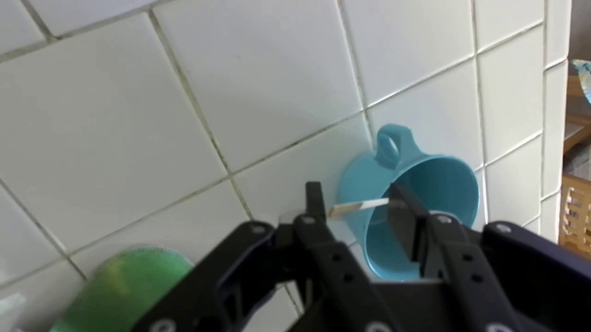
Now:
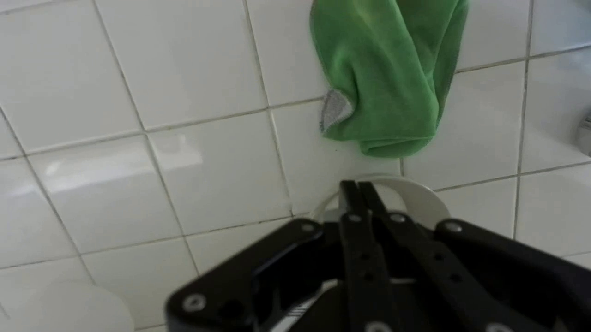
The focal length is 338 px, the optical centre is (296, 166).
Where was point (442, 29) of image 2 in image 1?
hidden
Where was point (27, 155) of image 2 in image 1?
out of view
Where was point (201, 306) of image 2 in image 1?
on the gripper
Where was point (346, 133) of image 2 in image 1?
out of view
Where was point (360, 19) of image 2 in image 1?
out of view
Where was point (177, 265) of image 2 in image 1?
out of view
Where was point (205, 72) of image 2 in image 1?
out of view
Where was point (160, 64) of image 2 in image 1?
out of view
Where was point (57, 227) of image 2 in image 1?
out of view
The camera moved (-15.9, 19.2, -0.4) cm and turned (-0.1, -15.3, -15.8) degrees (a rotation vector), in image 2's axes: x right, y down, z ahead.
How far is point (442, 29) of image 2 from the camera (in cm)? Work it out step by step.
In image 1: hidden, so can't triangulate
Depth by eye ≈ 25.7 cm
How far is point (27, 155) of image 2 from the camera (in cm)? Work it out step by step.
In image 1: out of view, so can't triangulate
Depth by eye ≈ 30.6 cm
